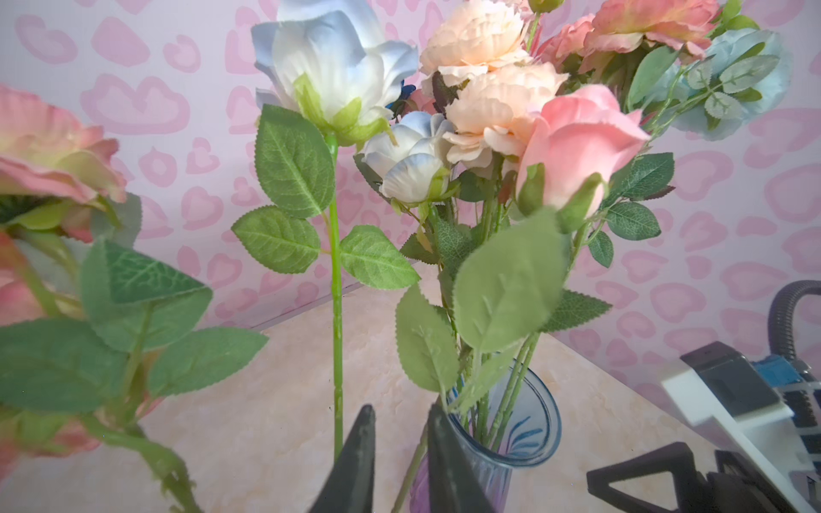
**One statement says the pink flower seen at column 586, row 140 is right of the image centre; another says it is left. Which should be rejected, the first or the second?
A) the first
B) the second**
B

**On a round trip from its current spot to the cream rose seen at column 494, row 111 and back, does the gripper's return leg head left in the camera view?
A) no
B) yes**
B

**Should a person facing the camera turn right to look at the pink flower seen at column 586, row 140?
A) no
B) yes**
A

